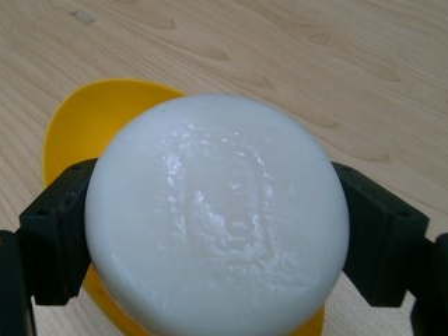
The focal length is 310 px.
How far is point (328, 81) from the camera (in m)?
0.20
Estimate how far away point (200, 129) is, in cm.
7.8
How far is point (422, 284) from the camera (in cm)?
6.5
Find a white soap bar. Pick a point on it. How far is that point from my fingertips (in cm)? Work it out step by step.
Where the fingertips would meet: at (205, 185), depth ≈ 11.2 cm
White soap bar: at (217, 216), depth ≈ 6.8 cm
Ahead = object depth - fingertip depth = 6.8 - 11.2 = -4.4 cm
Right of the fingertips ≈ -0.1 cm
Down from the fingertips ≈ 0.4 cm
Total distance = sqrt(ahead^2 + right^2 + down^2) = sqrt((-4.4)^2 + (-0.1)^2 + 0.4^2) = 4.4 cm
